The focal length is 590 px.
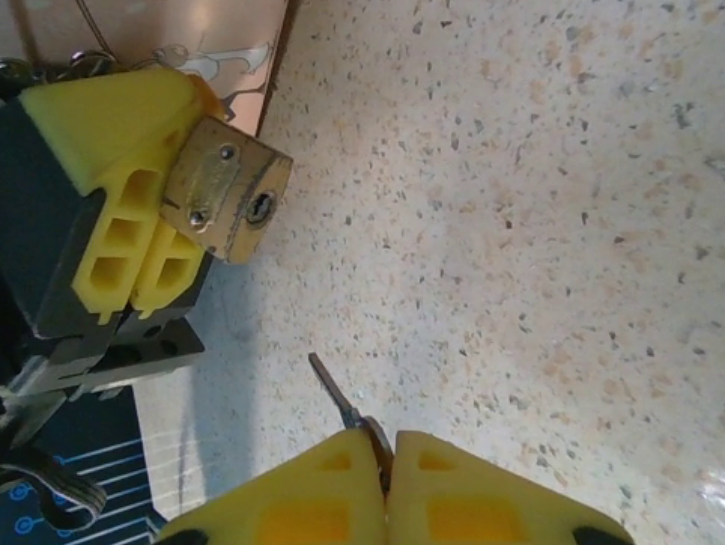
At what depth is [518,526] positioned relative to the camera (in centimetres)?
6.8

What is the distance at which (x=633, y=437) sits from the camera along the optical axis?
0.119 metres

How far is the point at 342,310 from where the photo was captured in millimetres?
219

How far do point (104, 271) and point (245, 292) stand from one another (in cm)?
15.6

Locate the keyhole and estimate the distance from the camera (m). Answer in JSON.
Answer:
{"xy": [259, 202], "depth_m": 0.141}

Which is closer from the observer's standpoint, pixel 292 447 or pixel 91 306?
pixel 91 306

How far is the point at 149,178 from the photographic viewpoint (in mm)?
146

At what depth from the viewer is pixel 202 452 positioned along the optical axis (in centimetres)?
44.0

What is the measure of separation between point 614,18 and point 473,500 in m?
0.090

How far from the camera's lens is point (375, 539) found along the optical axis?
2.49 inches

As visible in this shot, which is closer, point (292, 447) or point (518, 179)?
point (518, 179)

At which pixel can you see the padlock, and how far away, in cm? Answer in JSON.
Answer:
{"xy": [230, 194], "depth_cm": 14.0}

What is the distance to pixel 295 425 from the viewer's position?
274mm

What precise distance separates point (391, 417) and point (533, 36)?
0.128 meters

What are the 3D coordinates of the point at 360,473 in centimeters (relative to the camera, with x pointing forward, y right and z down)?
(7.8, 0.0, 2.6)

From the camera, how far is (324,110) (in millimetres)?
208

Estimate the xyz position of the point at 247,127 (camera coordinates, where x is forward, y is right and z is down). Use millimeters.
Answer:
(236, -46, -58)

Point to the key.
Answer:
[343, 404]

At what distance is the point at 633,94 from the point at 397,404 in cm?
12.3

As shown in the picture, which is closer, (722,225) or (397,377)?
(722,225)
